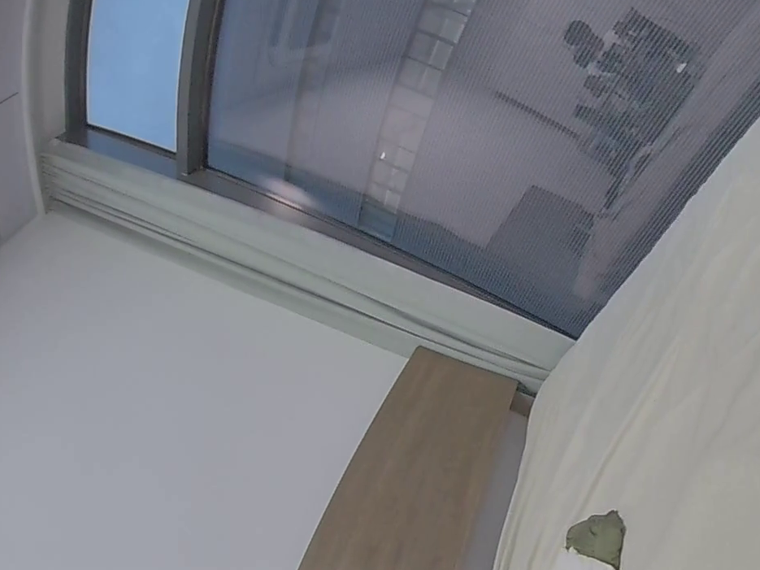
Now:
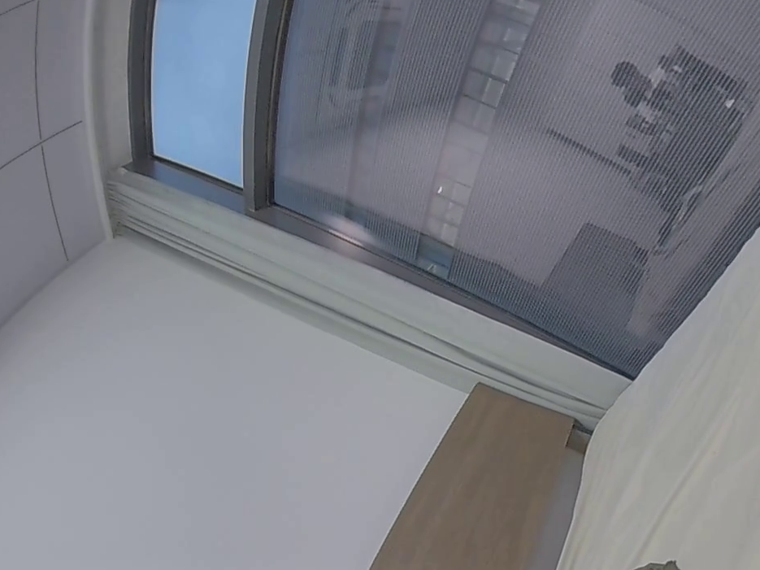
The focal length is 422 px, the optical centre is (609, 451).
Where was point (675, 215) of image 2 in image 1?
[622, 178]
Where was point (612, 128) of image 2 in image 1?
[560, 91]
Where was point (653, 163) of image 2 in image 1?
[601, 125]
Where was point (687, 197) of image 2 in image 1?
[633, 158]
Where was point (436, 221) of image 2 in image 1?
[377, 182]
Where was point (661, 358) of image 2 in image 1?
[604, 316]
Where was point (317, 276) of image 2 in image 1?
[254, 241]
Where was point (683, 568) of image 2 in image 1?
[624, 517]
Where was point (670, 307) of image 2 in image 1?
[616, 270]
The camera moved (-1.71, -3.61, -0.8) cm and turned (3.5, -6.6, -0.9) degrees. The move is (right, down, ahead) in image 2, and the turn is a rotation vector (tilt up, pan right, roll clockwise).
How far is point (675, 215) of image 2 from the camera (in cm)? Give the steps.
In image 1: (622, 178)
Lens distortion: too large to triangulate
Depth ~ 111.6 cm
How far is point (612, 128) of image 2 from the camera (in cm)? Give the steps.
In image 1: (560, 91)
Lens distortion: too large to triangulate
Depth ~ 95.0 cm
